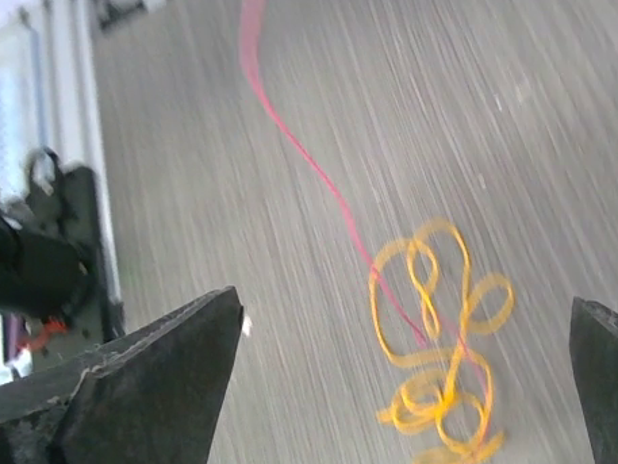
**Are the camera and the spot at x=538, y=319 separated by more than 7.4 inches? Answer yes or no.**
yes

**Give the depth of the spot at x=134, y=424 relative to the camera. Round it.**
4 inches

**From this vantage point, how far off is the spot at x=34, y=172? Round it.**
22 inches

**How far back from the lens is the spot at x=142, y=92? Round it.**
21 inches

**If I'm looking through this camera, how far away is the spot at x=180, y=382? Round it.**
5 inches

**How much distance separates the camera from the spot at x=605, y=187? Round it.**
13 inches

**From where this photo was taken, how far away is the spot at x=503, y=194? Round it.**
14 inches

